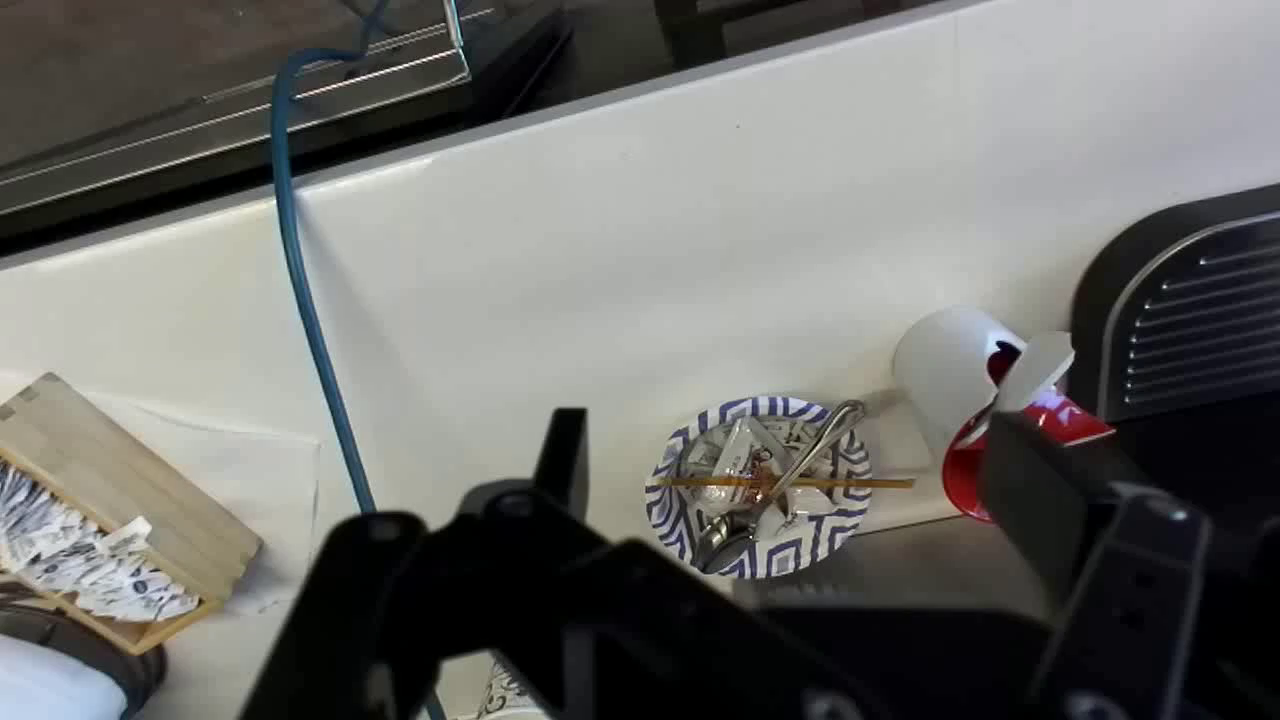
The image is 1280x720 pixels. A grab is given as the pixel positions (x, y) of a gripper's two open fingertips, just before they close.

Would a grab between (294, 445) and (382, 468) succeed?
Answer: No

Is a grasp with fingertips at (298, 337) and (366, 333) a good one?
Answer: Yes

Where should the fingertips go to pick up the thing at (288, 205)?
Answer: [[293, 355], [375, 338]]

